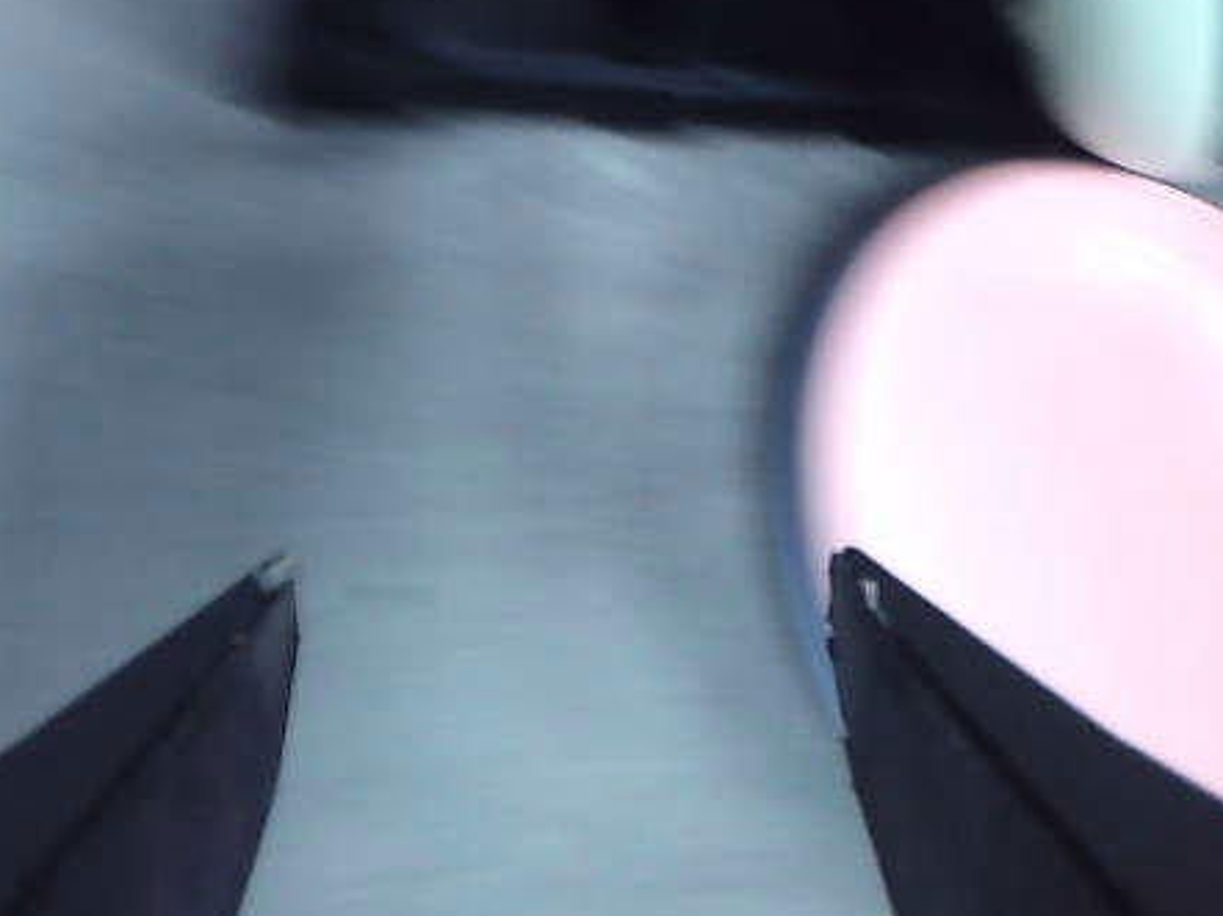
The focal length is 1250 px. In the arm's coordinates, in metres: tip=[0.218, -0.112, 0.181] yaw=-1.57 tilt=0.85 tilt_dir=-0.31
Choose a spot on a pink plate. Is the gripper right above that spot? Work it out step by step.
Pink plate: pixel (1102, 422)
Where the gripper would land: (323, 746)
Offset right in the picture ≈ 0.207 m
Offset up in the picture ≈ 0.089 m
Picture right, in the arm's axes = (cos(yaw), sin(yaw)) = (cos(-1.57), sin(-1.57)) = (0.001, -1.000)
Picture up, in the arm's axes = (-sin(yaw), cos(yaw)) = (1.000, 0.001)
Move = offset right · picture right + offset up · picture up = 0.207 · (0.001, -1.000) + 0.089 · (1.000, 0.001) = (0.089, -0.207) m
New position = tip + move = (0.218, -0.112) + (0.089, -0.207) = (0.307, -0.319) m
Length of the move = √(0.089² + (-0.207)²) = 0.225 m
Lined up (within 0.02 m)? 0.225 ≥ 0.02, so no
